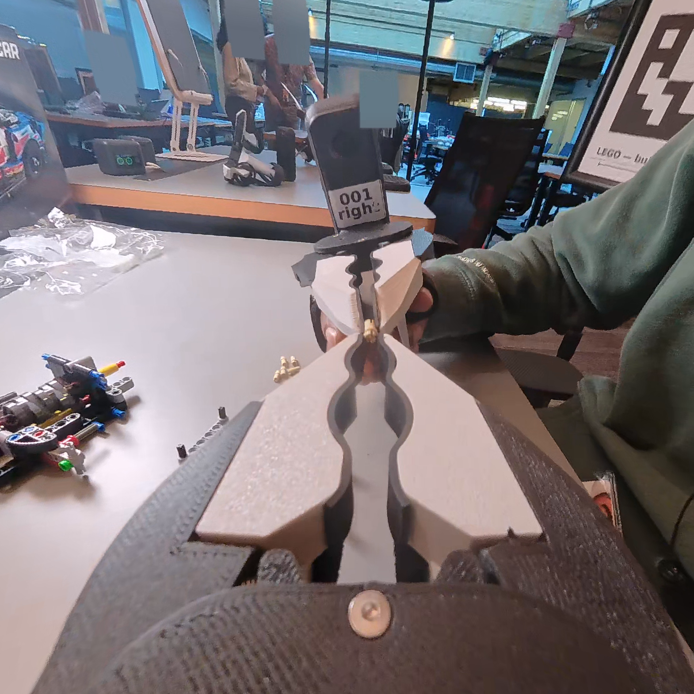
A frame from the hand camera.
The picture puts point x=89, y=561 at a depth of 19 cm.
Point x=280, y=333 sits 41 cm from the camera.
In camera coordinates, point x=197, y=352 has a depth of 37 cm.
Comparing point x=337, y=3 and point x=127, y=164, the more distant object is point x=337, y=3.
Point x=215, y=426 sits 27 cm from the camera.
